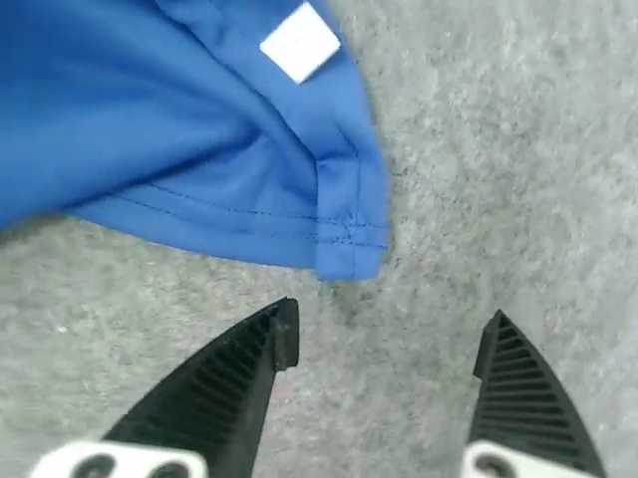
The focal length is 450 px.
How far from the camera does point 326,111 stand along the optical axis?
0.144 metres

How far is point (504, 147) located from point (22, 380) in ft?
0.637

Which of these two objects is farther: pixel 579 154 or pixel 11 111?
pixel 579 154

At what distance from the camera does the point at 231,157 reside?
0.150 m

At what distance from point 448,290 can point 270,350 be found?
89 millimetres

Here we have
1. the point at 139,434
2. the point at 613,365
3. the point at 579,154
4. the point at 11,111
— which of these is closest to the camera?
the point at 139,434

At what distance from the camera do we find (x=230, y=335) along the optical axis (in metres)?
0.111

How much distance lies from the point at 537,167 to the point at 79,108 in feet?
0.517

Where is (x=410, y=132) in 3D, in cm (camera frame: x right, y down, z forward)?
(2.8, -3.7, 15.7)

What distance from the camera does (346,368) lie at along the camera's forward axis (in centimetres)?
18.2

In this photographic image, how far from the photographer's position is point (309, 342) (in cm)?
17.6

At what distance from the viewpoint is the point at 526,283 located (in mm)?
183

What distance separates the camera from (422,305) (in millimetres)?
178

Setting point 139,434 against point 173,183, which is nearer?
point 139,434

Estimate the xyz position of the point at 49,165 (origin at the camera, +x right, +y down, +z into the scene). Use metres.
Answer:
(-0.087, -0.023, 0.141)

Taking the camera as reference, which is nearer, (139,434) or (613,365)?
(139,434)

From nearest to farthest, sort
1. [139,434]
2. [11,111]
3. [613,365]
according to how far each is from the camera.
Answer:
[139,434]
[11,111]
[613,365]

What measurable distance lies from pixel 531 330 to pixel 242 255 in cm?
12.4

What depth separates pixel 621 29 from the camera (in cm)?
15.7

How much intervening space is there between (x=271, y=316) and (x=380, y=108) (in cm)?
7.9

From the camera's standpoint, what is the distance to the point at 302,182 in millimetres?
153

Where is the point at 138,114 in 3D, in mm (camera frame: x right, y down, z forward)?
(-59, -39, 140)
